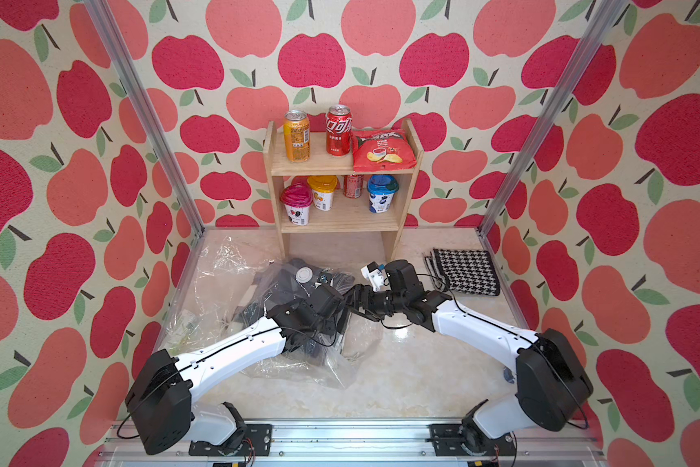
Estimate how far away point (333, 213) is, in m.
0.99
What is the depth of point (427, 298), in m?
0.65
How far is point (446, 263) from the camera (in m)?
1.06
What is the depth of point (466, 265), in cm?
106.2
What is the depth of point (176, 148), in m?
1.00
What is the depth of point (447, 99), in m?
0.91
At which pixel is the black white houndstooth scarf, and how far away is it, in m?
(474, 271), 1.042 m
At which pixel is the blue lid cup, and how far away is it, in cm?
(382, 188), 91.0 cm
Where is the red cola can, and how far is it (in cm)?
(339, 118), 73.2 cm
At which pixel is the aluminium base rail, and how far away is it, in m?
(581, 463), 0.730 m
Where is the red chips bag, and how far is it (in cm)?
(373, 150), 76.3 cm
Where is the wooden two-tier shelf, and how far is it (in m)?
(352, 214), 0.986 m
